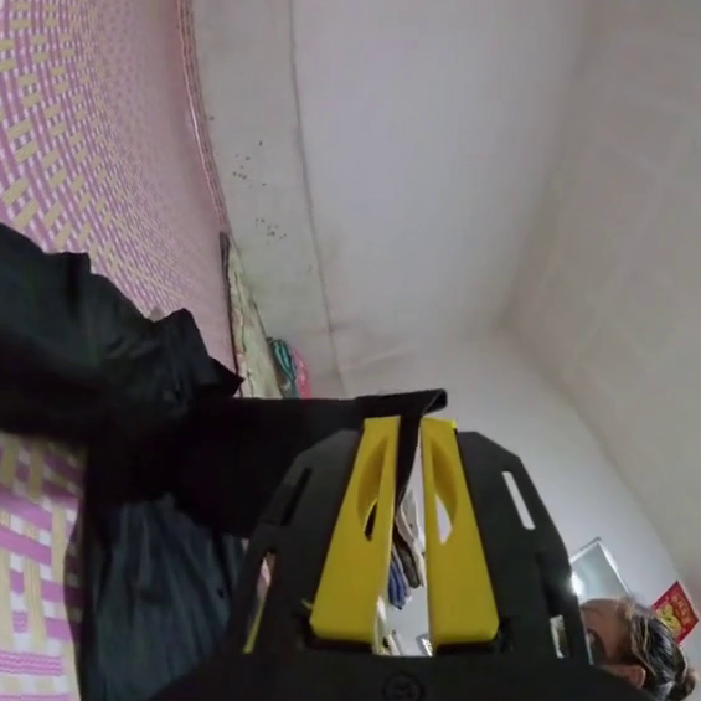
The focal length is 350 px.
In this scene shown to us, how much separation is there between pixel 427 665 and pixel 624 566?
8.593ft

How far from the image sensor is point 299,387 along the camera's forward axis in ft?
6.954

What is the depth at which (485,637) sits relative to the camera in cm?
4.7

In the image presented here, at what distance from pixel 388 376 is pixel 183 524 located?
235.1cm

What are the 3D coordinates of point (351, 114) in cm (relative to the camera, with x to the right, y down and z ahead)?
(-4.1, -106.0, 142.1)

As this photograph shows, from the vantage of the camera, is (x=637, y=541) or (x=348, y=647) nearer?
(x=348, y=647)

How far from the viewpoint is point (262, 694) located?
0.124 feet

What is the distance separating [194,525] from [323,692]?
1.164 ft

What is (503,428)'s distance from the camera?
7.242 ft

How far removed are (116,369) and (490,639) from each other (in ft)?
1.189

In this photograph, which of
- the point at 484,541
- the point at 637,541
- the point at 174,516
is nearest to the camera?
the point at 484,541

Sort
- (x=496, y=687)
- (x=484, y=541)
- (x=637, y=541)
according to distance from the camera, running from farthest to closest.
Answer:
(x=637, y=541)
(x=484, y=541)
(x=496, y=687)

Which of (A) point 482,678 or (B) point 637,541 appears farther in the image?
(B) point 637,541

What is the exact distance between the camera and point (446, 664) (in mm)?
39

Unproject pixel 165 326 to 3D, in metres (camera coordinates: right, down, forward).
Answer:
(-0.242, -0.038, 0.438)

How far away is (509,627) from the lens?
0.155 ft

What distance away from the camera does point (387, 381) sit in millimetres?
2602

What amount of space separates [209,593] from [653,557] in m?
2.704

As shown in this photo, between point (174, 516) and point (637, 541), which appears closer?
point (174, 516)

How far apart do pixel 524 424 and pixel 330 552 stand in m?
2.488

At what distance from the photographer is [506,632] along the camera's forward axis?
0.047 meters

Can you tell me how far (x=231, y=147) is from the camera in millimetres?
1405

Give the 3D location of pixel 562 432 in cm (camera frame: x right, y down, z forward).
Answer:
(149.1, 54.1, 212.0)
